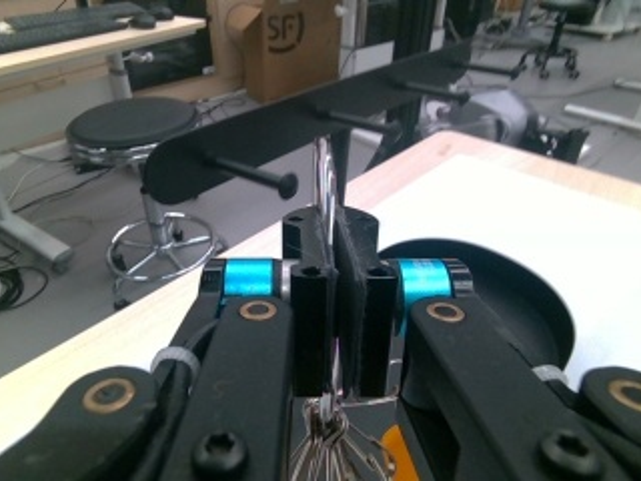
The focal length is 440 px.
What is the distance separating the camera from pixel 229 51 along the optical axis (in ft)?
8.639

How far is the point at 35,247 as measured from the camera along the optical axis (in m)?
1.345

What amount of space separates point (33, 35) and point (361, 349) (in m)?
1.455

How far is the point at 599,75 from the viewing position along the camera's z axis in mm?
3153

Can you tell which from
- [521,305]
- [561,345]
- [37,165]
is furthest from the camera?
[37,165]

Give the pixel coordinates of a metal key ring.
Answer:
(325, 169)

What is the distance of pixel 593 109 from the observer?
2598mm

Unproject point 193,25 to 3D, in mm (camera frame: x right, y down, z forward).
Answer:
(-417, -703, 1386)

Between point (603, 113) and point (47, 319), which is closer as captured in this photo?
point (47, 319)

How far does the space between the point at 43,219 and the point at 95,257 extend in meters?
0.374

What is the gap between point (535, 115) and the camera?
75.63 inches

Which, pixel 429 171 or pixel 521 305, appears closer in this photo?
pixel 521 305

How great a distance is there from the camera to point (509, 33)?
3.786 meters

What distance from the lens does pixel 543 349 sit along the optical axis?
32.9 cm

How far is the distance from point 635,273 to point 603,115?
2.486 meters

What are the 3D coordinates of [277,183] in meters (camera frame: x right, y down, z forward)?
(-0.013, -0.017, 0.128)

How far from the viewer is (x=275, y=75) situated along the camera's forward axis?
248.1cm

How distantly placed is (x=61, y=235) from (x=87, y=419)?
1.717 meters
